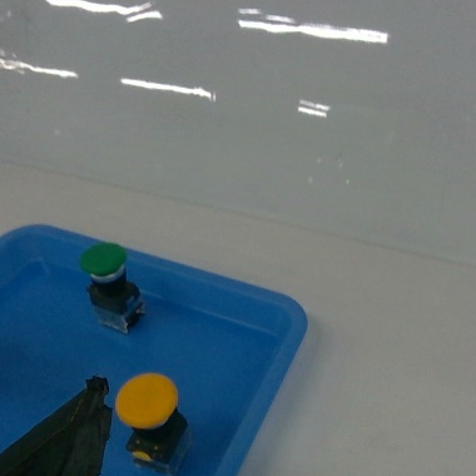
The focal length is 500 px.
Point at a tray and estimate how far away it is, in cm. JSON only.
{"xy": [224, 336], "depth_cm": 44.3}
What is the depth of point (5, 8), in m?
0.623
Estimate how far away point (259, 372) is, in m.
0.414
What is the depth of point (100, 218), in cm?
57.9
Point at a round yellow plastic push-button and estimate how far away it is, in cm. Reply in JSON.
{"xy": [147, 401], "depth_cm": 30.4}
